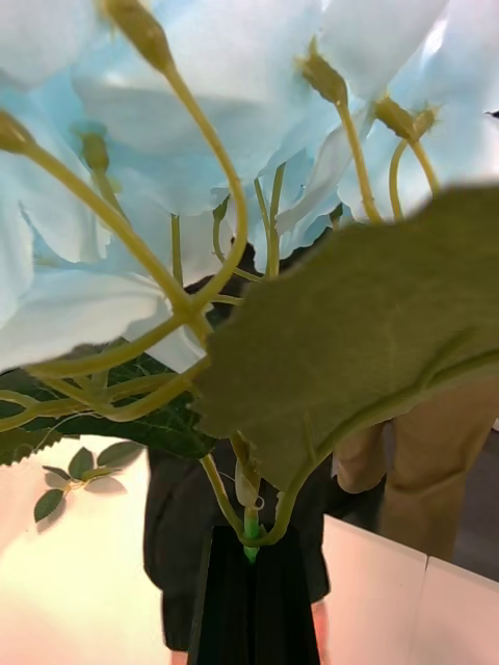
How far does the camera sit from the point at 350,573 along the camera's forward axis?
0.391 meters

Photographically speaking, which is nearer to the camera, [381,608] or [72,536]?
[381,608]

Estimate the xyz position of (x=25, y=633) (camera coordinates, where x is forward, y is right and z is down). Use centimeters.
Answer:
(38.3, -20.7, 28.4)

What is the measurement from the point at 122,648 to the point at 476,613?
0.314m

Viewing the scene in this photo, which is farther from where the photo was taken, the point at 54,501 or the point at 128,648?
the point at 54,501

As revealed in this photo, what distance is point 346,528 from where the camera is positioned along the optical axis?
1.403 feet

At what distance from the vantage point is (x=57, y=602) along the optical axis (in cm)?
40.2

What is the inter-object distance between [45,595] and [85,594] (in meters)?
0.043

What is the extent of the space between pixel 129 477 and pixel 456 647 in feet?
1.244

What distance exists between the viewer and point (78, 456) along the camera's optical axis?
550mm

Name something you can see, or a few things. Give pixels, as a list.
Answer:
- blue flower [155, 208]
- person [182, 521]

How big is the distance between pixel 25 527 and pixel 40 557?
0.050m

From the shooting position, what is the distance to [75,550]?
446 mm

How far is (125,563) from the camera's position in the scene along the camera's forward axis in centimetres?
42.7

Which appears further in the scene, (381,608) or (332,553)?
(332,553)

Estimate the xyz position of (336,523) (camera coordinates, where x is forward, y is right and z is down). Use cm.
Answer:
(43.4, 9.8, 20.3)

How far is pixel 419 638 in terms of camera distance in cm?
34.1

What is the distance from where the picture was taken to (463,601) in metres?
0.359
